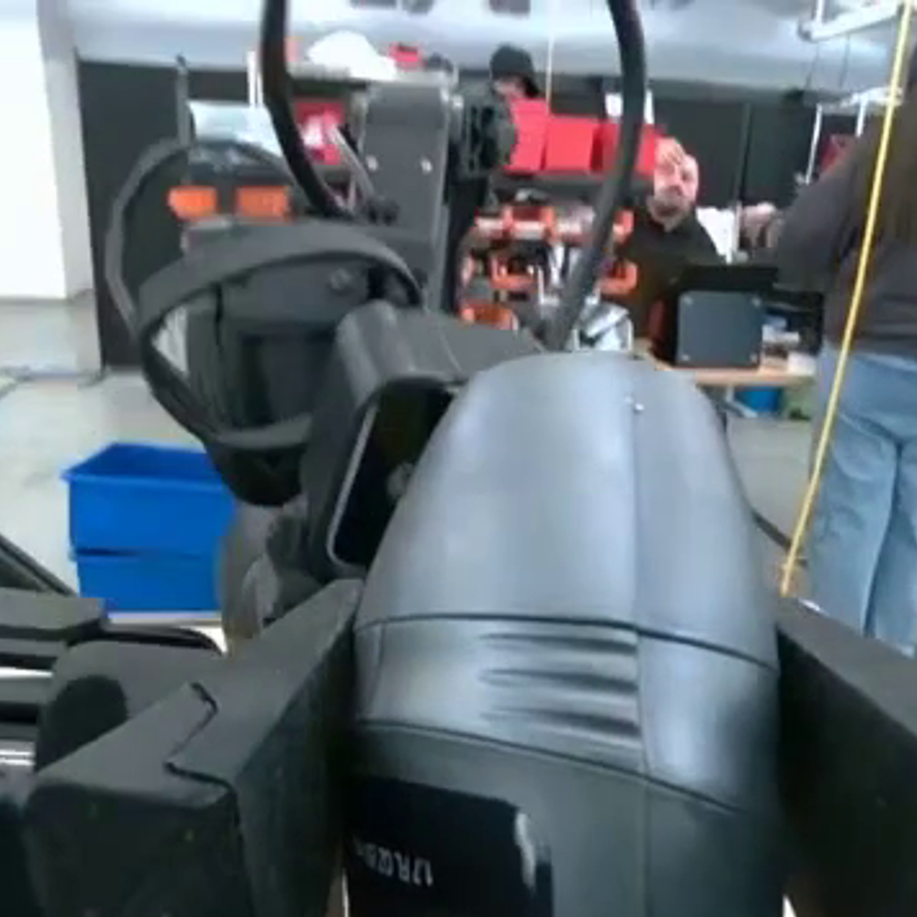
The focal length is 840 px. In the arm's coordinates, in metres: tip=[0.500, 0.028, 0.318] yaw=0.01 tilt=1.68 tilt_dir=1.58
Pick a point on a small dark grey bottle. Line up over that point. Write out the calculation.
Small dark grey bottle: pixel (565, 593)
Spot straight below the gripper: (531, 610)
Offset right in the image ≈ 0.001 m
Offset up in the image ≈ -0.024 m (measured parallel to the ground, though from here the point appears above the landing spot)
Image right, in the arm's axes = (cos(yaw), sin(yaw)) = (cos(0.01), sin(0.01)) = (1.000, 0.010)
Image up, in the arm's axes = (-sin(yaw), cos(yaw)) = (-0.010, 1.000)
Move = offset right × image right + offset up × image up = 0.001 × (1.000, 0.010) + (-0.024) × (-0.010, 1.000) = (0.001, -0.024) m
Target = tip + move = (0.500, 0.028) + (0.001, -0.024) = (0.501, 0.004) m
Distance to move = √(0.001² + (-0.024)²) = 0.024 m
Lined up before the move (within 0.02 m)? 0.024 ≥ 0.02, so no
